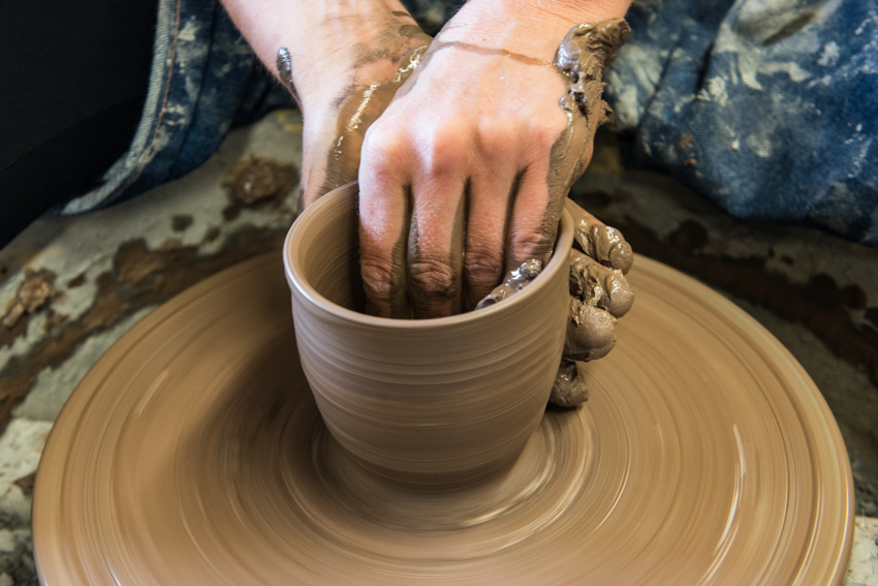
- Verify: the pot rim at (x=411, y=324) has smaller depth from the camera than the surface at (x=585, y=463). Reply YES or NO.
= YES
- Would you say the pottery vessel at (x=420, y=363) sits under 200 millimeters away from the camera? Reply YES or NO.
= NO
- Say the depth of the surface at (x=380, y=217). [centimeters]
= 48
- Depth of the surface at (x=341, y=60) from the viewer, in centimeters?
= 58
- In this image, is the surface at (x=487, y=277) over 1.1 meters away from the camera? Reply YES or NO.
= NO
